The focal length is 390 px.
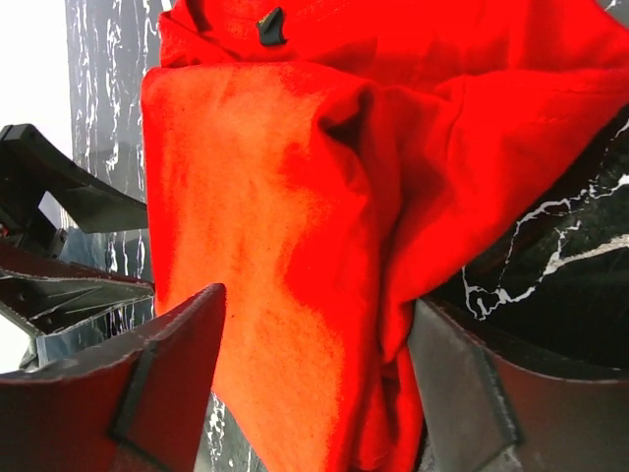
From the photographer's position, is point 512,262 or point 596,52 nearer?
point 596,52

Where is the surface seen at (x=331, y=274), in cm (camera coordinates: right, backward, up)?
(0.4, -13.0, -1.2)

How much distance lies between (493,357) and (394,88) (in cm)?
7.7

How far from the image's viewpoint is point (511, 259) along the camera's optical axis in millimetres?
121

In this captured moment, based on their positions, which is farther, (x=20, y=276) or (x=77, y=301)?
(x=77, y=301)

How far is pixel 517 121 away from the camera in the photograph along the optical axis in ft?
0.31

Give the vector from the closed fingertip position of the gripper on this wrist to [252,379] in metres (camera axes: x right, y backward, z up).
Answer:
(-0.032, -0.044, -0.050)

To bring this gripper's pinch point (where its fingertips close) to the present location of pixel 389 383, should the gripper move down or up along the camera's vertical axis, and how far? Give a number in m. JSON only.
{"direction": "down", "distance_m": 0.033}

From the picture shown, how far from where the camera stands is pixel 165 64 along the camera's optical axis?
241 millimetres

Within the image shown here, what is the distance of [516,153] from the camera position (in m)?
0.10

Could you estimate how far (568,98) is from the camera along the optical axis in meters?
0.09

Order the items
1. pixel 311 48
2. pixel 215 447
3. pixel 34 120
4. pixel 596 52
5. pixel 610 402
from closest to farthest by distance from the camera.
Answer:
pixel 610 402, pixel 596 52, pixel 311 48, pixel 215 447, pixel 34 120

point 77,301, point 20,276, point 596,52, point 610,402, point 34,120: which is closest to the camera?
point 610,402

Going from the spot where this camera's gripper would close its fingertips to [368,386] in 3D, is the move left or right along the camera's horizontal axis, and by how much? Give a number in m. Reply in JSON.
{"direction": "right", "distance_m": 0.019}

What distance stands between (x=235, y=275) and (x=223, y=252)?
16 millimetres

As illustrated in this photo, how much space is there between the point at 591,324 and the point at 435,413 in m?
0.05

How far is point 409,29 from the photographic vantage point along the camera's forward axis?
0.13 metres

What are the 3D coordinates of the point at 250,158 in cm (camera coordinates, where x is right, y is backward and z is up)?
(-2.7, -15.3, 3.2)

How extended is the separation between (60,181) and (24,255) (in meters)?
0.08

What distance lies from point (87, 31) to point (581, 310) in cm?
56.9

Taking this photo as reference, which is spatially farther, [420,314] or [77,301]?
[77,301]

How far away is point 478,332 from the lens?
94 mm

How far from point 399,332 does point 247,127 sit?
9.2cm

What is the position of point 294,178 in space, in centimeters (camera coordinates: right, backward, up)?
(-0.8, -12.9, 2.1)

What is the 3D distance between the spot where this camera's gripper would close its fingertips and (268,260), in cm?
2.7

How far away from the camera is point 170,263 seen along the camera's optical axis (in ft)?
0.88

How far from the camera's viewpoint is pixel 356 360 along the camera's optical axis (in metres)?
0.13
